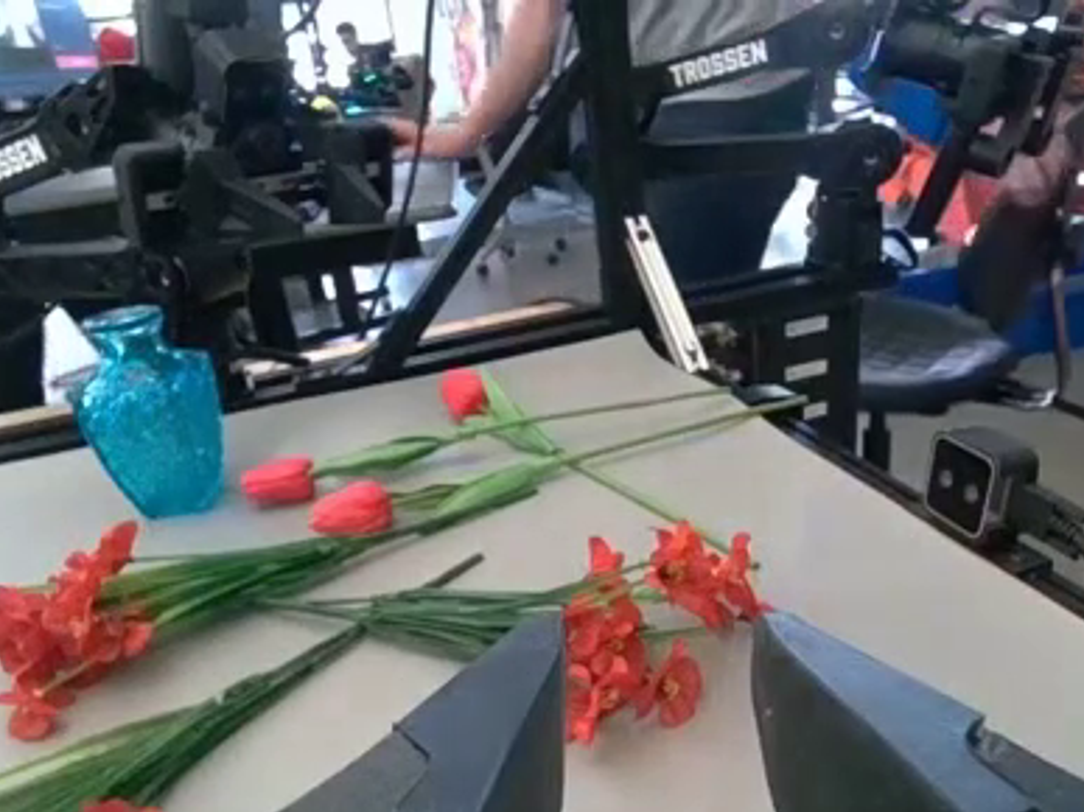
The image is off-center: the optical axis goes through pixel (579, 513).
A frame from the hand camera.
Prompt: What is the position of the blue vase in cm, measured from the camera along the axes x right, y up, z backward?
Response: (-26.3, 6.6, -54.8)

